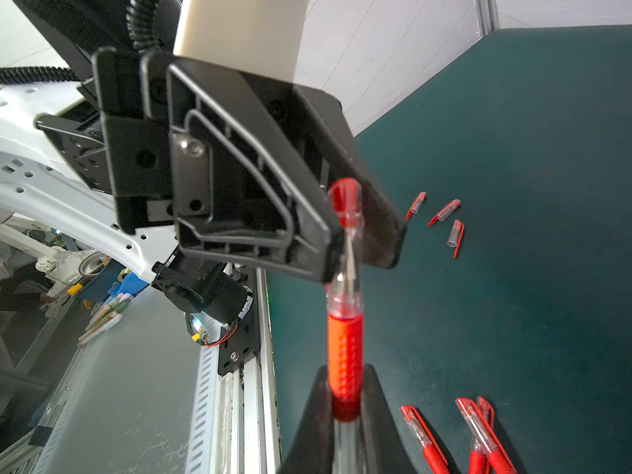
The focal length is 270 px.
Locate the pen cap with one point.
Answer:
(345,200)

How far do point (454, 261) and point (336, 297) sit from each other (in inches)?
11.11

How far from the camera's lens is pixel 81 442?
1.636 feet

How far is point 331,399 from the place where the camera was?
0.258ft

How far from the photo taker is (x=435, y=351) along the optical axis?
26.1 cm

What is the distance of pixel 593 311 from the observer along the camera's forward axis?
0.680ft

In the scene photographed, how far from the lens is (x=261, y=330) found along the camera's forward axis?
0.42 meters

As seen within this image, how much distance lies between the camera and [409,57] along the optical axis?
0.62m

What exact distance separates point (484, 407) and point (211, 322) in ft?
1.31

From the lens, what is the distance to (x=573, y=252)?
0.790 ft

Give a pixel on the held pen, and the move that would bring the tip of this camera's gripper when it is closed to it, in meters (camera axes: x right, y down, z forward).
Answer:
(345, 340), offset (-0.001, -0.022, -0.021)

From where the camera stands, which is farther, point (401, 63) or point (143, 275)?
point (401, 63)

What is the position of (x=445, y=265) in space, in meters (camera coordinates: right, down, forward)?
(0.159, 0.032, 0.311)

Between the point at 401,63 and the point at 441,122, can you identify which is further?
the point at 401,63

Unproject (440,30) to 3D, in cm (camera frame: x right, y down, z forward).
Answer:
(29.9, -46.2, 60.2)

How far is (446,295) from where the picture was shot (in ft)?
0.94

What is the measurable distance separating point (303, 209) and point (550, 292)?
0.28 m

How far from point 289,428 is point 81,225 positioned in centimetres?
33.2

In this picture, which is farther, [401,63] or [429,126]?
[401,63]
